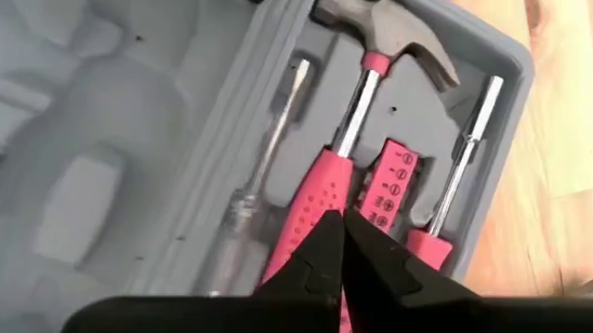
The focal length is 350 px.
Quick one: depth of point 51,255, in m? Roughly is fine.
0.15 metres
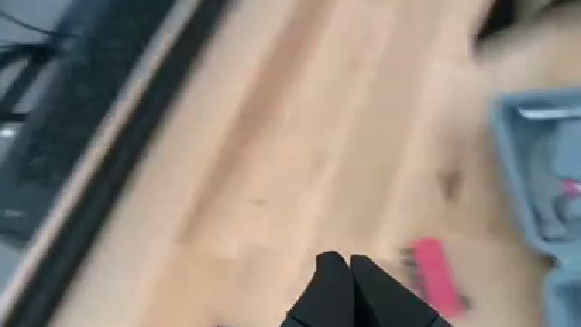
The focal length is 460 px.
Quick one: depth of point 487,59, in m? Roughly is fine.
0.38 metres
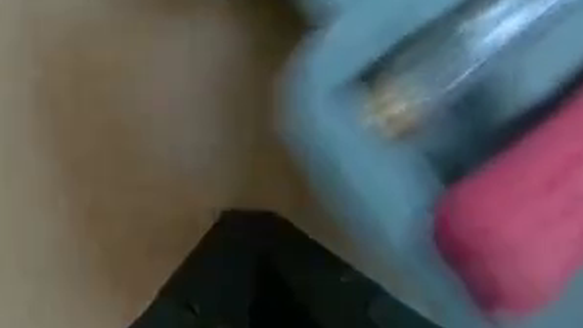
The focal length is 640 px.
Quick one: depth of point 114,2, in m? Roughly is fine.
0.09 metres
